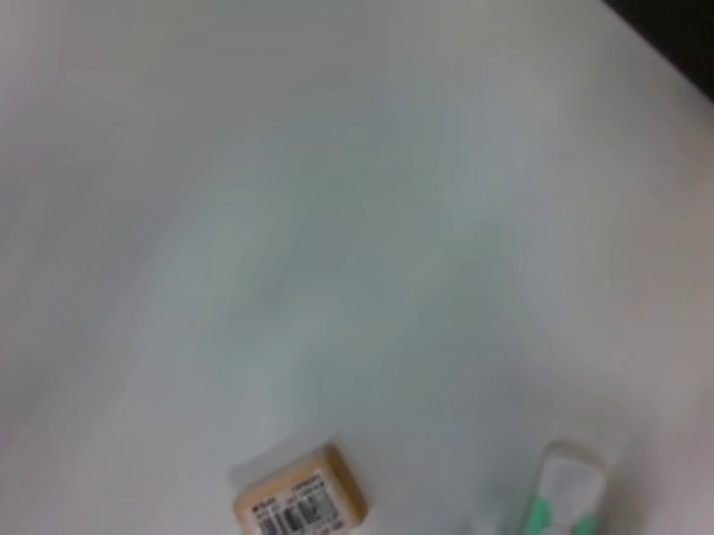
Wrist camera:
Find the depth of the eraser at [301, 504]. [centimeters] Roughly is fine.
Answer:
approx. 19cm
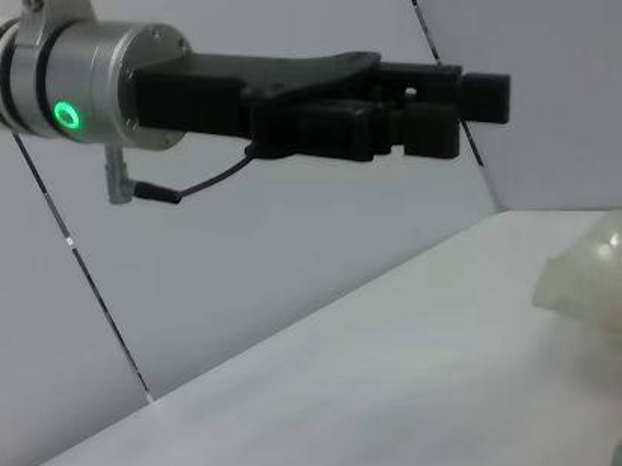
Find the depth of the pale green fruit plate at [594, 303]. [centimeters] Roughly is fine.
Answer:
approx. 53cm
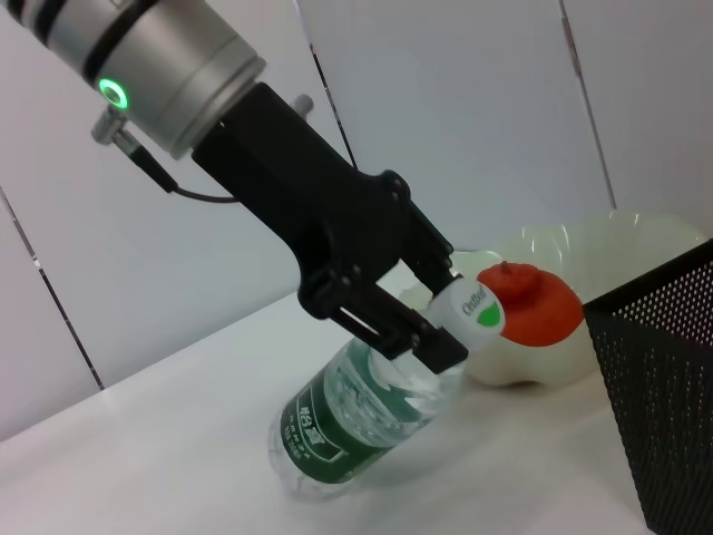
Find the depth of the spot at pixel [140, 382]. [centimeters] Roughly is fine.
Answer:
approx. 75cm
